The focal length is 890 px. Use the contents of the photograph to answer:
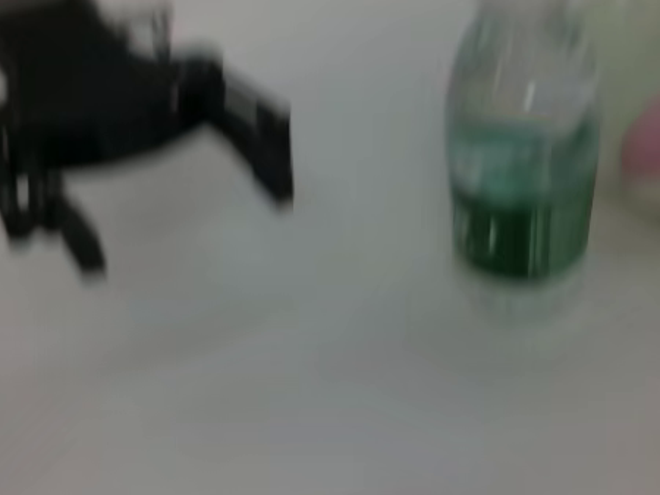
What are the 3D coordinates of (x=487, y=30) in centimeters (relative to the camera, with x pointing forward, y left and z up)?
(31.2, -5.5, 7.6)

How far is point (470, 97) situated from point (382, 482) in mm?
157

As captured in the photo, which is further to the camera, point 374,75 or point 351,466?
point 374,75

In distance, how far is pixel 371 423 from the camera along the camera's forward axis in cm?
37.7

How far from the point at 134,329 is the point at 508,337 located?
17.9 centimetres

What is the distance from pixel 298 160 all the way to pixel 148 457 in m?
0.195

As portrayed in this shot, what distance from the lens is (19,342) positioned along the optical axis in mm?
441

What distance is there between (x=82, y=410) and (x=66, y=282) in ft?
0.275

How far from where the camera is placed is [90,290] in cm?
45.9

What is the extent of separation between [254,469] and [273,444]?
13mm

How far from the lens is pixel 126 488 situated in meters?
0.375

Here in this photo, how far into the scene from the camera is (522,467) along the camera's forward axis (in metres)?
0.352

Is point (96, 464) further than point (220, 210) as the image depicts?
No

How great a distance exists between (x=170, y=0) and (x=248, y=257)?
0.272 meters

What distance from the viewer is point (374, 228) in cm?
45.9

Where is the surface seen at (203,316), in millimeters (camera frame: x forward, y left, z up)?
(435, 62, -34)

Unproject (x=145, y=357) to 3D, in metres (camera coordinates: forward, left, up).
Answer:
(0.423, 0.087, -0.052)

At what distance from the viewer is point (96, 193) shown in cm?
51.1

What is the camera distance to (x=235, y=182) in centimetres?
50.0

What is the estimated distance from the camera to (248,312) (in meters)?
0.432
